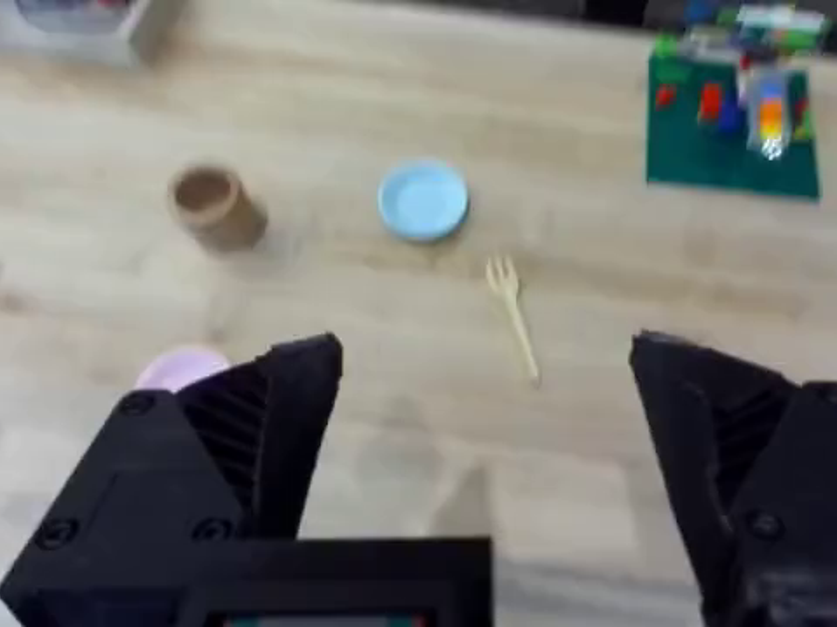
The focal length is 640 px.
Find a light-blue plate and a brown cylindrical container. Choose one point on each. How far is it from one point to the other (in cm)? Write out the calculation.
Light-blue plate: at (422, 194), depth ≈ 57.5 cm
Brown cylindrical container: at (220, 216), depth ≈ 50.4 cm
Gap in the image plane ≈ 15.6 cm
Depth gap = 57.5 - 50.4 = 7.1 cm
Total distance = √(gap in the image plane² + depth gap²) = √(15.6² + 7.1²) = 17.1 cm
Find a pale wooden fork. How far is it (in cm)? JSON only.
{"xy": [503, 279], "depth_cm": 54.2}
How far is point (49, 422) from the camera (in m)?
0.491
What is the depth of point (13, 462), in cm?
47.8
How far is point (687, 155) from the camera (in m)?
0.603
